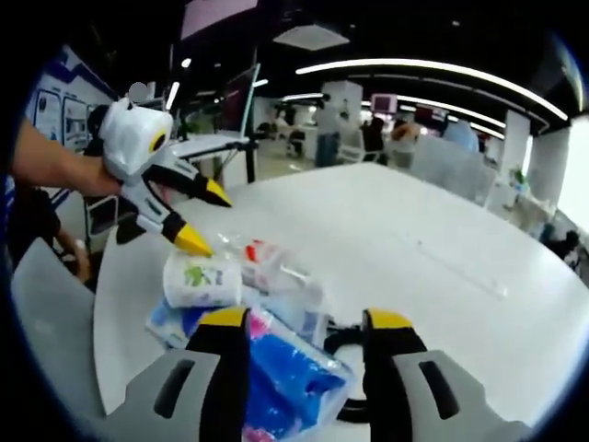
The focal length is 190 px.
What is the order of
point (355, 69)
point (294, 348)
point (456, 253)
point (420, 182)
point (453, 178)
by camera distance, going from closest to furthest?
point (294, 348), point (456, 253), point (420, 182), point (453, 178), point (355, 69)

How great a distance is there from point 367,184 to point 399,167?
1751 millimetres

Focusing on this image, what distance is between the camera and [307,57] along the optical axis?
3529mm

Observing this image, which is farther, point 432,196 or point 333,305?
point 432,196

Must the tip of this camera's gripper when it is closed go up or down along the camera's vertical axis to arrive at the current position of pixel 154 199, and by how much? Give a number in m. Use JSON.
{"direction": "up", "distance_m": 0.083}

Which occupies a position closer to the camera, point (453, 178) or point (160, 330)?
point (160, 330)

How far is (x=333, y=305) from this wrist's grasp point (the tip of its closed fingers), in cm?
12.0

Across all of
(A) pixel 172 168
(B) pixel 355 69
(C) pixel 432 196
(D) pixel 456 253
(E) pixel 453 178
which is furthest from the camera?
(B) pixel 355 69

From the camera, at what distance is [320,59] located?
3510 mm

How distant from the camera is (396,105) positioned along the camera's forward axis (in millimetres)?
2521

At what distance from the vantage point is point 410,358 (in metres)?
0.051

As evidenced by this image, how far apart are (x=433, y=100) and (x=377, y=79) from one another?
1.688 meters

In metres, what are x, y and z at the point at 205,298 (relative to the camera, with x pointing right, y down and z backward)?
(-0.099, 0.076, -0.170)

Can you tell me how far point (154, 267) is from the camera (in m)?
0.260

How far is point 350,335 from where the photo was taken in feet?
0.590

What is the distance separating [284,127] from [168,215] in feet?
15.337

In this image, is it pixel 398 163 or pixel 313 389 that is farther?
pixel 398 163

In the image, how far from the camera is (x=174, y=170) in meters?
0.203

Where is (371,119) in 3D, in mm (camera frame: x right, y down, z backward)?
(1031, -1593, -2528)

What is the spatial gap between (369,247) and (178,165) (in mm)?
338

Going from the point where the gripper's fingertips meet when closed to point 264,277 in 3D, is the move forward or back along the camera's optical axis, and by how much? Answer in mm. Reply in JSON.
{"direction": "forward", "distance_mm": 94}

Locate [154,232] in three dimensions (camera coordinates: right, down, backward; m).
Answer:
(-0.164, 0.009, -0.169)

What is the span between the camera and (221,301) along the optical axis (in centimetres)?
17.8

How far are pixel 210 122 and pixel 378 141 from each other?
165.87 inches

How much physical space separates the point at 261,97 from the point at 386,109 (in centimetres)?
362.0

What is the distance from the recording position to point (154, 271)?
25.2 cm

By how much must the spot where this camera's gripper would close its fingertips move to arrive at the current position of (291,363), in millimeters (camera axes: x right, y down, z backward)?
(-21, 62, -6)
